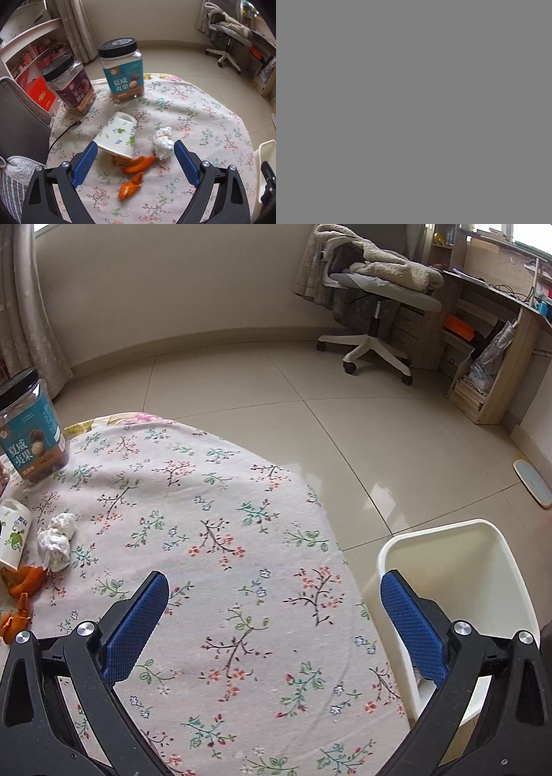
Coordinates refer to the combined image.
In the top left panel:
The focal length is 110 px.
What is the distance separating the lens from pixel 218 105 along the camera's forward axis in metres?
0.278

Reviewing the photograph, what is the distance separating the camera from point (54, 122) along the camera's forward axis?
0.293m

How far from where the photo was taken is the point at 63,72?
18.5 cm

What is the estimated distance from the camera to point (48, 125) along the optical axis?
0.326 m

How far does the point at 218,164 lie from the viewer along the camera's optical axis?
0.169 meters

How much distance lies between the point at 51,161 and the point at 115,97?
26.9cm

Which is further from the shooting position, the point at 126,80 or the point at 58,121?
the point at 58,121

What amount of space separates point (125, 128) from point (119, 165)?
85 mm

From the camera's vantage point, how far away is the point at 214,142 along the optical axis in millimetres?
203

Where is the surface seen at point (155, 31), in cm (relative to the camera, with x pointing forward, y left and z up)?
(105.4, -25.2, 106.6)

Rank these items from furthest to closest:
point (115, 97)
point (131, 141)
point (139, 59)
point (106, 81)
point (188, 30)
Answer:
point (188, 30) → point (106, 81) → point (115, 97) → point (139, 59) → point (131, 141)

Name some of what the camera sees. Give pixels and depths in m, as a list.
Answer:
- paper cup (119,136): 0.190 m
- desk (198,120): 0.243 m

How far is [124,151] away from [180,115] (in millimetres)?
165

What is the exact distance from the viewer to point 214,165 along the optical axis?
0.171 meters

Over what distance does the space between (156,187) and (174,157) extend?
74 mm

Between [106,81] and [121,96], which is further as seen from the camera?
[106,81]

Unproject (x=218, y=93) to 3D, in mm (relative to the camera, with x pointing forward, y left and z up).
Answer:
(635, -643, 159)

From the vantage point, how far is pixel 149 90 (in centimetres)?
32.2
